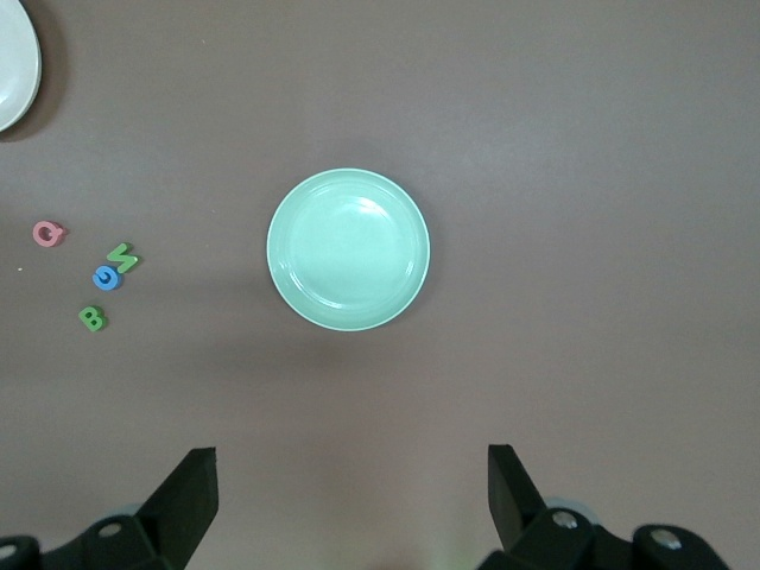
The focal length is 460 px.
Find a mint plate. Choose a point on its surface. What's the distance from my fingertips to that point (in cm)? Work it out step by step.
Where the fingertips would meet: at (352, 454), depth ≈ 16.4 cm
Mint plate: at (347, 249), depth ≈ 58.1 cm
Ahead = object depth − fingertip depth = 58.1 − 16.4 = 41.7 cm
Right of the fingertips ≈ -3.4 cm
Down from the fingertips ≈ -10.6 cm
Distance = √(ahead² + right² + down²) = √(41.7² + (-3.4)² + (-10.6)²) = 43.2 cm
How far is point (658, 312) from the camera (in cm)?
58.5
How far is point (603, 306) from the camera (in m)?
0.59
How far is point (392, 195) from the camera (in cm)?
56.0
